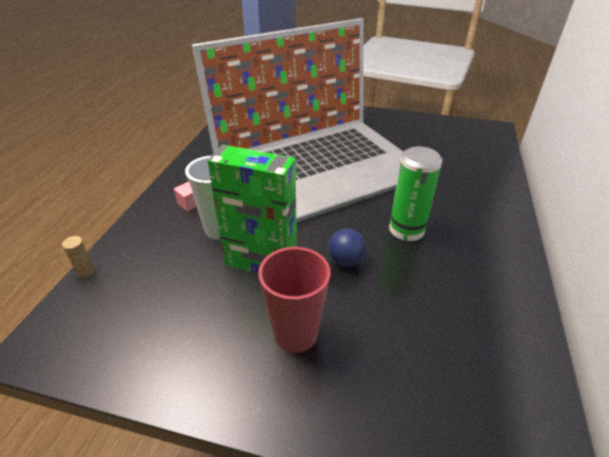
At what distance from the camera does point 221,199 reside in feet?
1.709

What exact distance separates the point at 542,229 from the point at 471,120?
317 mm

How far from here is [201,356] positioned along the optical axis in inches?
19.24

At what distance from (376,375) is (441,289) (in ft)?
0.529

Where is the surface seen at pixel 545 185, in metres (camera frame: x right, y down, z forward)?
(0.433, -0.078, 0.767)

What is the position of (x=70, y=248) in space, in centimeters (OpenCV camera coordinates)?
(-29.9, 2.6, 54.7)

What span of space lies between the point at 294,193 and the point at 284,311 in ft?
0.501

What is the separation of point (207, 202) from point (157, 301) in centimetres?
14.7

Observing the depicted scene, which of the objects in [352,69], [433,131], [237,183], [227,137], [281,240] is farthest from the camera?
[433,131]

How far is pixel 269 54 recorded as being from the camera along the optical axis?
746 millimetres

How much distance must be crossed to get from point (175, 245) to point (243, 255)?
0.124 meters

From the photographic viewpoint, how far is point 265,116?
0.794 metres

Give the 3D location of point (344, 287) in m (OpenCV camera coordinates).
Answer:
(0.054, 0.078, 0.570)

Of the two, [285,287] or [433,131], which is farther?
[433,131]

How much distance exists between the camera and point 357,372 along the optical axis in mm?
474

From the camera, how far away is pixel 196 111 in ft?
7.707

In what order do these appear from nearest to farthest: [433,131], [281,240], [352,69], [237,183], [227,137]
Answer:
[237,183] → [281,240] → [227,137] → [352,69] → [433,131]

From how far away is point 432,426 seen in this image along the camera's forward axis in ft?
1.407

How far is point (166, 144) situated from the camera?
207.6 centimetres

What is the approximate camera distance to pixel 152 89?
2.576 meters

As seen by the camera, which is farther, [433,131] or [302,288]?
[433,131]

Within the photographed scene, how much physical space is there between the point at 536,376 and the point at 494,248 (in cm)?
20.7
